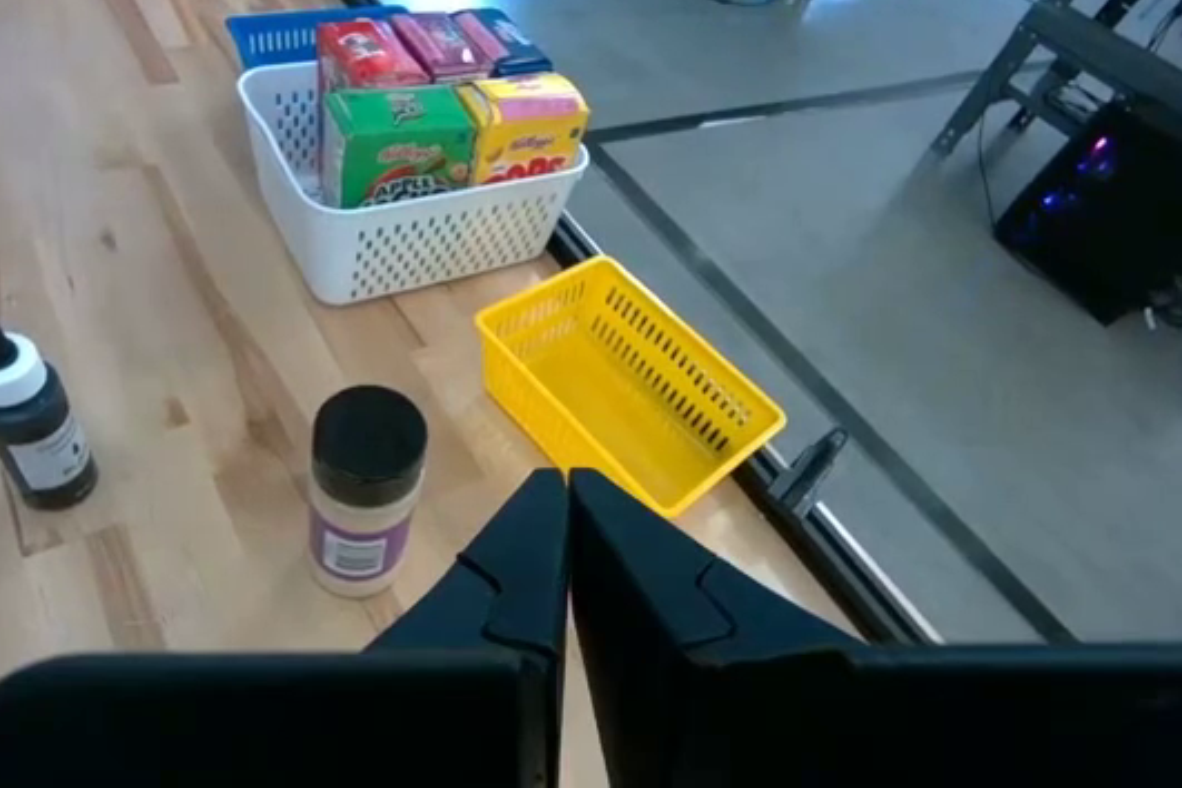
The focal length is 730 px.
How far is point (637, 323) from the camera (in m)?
0.450
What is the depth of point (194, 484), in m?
0.368
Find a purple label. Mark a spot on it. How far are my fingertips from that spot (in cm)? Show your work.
Where the fingertips would meet: pixel (581, 510), depth ~ 10.9 cm
Purple label: pixel (355, 555), depth ~ 31.8 cm
Ahead = object depth - fingertip depth = 31.8 - 10.9 = 20.9 cm
Right of the fingertips ~ -7.9 cm
Down from the fingertips ~ 5.5 cm
Distance = sqrt(ahead**2 + right**2 + down**2) = sqrt(20.9**2 + (-7.9)**2 + 5.5**2) = 23.0 cm
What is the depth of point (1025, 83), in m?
2.636
